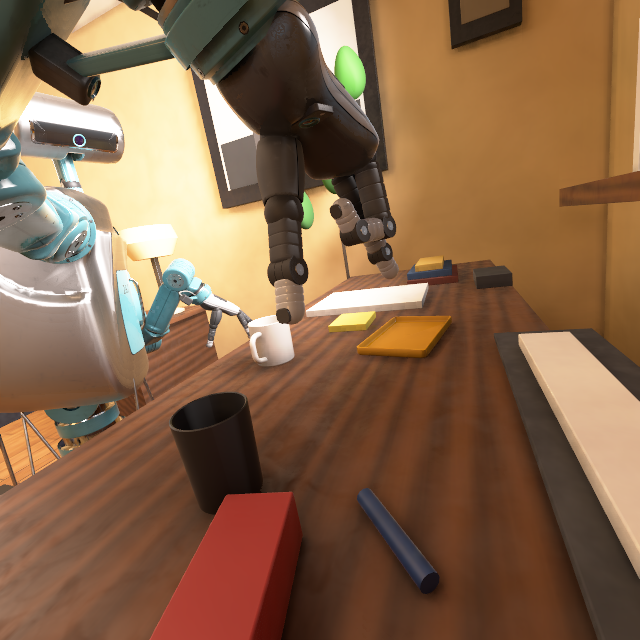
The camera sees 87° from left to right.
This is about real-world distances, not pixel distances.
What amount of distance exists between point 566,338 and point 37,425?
3325 millimetres

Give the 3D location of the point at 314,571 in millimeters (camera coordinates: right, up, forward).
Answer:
(-4, -189, 254)

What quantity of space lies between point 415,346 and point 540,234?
5.129 feet

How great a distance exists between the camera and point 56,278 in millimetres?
600

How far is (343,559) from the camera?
0.851 feet

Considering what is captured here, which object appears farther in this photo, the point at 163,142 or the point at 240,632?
the point at 163,142

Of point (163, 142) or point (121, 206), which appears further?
point (121, 206)

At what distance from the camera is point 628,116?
1403 mm

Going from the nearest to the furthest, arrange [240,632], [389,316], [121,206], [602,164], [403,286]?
1. [240,632]
2. [389,316]
3. [403,286]
4. [602,164]
5. [121,206]

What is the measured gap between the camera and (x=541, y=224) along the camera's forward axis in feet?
5.781

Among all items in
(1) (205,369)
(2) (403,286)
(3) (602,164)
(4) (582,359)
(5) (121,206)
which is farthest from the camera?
(5) (121,206)

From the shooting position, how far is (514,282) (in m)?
1.881

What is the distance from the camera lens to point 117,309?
70.0 centimetres

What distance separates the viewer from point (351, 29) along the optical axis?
5.741 ft

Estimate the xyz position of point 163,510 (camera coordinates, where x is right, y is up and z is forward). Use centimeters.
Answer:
(-16.0, -19.5, 34.5)

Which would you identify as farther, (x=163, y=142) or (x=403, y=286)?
(x=163, y=142)

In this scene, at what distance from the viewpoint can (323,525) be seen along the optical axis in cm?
29.3

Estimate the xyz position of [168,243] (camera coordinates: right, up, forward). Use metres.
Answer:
(-0.858, 0.433, 1.912)

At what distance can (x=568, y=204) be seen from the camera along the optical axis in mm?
1109

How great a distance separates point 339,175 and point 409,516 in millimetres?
279

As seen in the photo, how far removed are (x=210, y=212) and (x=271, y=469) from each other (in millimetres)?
2377

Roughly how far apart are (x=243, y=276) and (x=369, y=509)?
7.661ft

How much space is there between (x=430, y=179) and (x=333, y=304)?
121.2 cm
